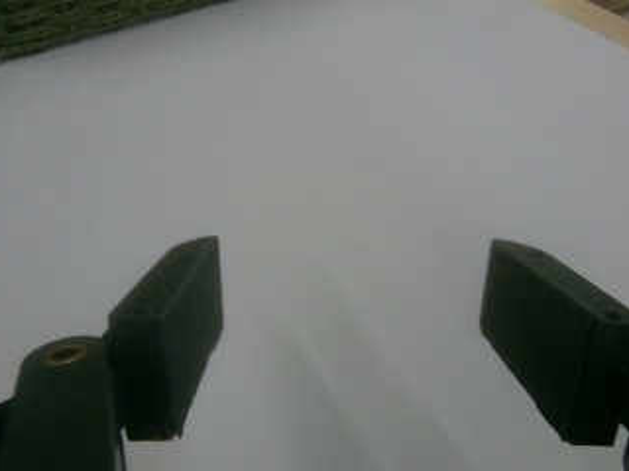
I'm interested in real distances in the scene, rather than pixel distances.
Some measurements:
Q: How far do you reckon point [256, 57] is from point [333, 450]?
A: Just about 26.9 cm.
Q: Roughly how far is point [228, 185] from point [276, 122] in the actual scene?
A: roughly 6.0 cm
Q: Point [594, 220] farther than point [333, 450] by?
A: Looks like 7.2 cm.
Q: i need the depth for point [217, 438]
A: Estimated at 16.4 cm.
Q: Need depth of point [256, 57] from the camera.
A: About 31.7 cm.
